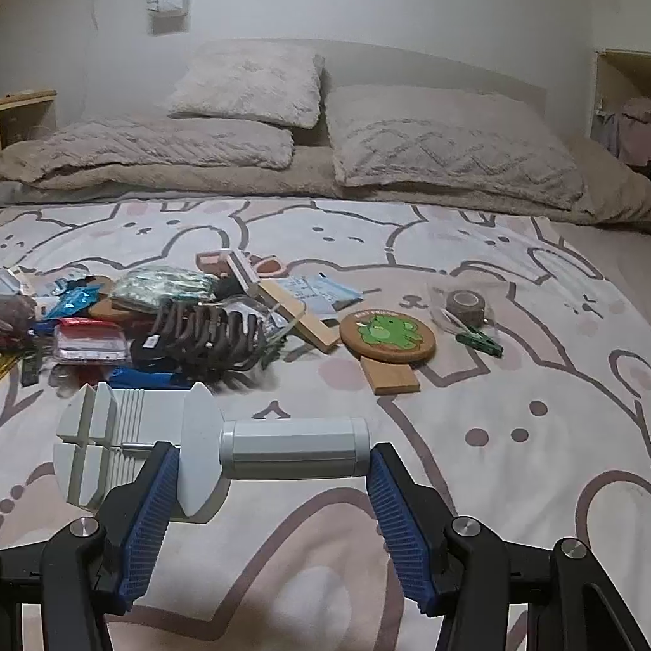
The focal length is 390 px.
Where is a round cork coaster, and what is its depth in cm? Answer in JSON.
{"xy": [389, 336], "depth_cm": 36.2}
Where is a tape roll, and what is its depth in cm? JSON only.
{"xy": [466, 305], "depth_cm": 38.9}
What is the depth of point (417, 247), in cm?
56.1
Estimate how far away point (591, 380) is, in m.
0.309
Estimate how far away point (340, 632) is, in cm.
16.0
